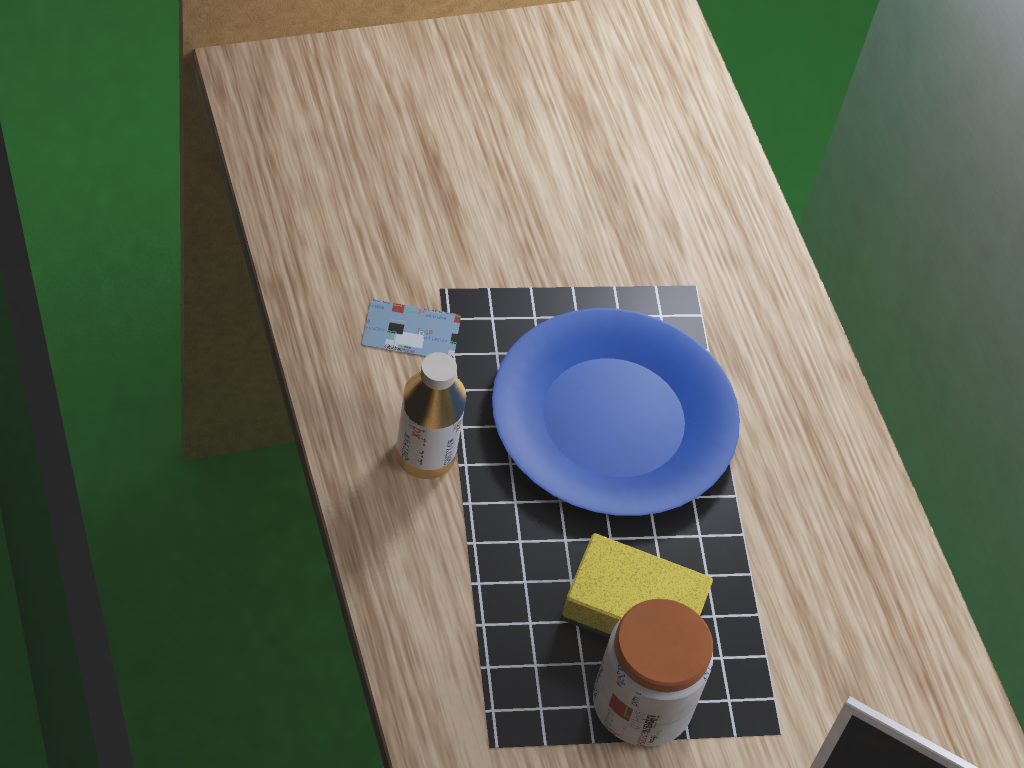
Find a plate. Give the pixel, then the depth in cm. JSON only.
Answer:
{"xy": [616, 411], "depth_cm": 203.2}

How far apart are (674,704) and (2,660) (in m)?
1.158

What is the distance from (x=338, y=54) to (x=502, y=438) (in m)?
0.497

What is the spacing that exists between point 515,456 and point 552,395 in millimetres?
87

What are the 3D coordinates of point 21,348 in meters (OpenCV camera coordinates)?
(-0.332, -0.024, 1.494)

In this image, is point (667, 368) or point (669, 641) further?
point (667, 368)

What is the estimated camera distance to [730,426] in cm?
202.3

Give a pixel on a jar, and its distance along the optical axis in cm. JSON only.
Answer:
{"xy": [653, 672], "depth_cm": 176.0}

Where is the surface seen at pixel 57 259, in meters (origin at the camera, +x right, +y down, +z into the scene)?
(-0.620, -0.170, 3.012)

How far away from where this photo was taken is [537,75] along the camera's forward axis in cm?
226.6

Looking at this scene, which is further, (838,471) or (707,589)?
(838,471)

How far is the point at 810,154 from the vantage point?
3.286m

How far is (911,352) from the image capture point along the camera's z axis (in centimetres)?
258.0

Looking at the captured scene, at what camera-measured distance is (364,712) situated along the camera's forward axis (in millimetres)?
2680

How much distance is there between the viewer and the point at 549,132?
2.223 metres

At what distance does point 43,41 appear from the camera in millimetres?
3234

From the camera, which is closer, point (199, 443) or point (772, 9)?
point (199, 443)

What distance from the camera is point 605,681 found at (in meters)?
1.808

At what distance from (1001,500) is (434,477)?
756 millimetres
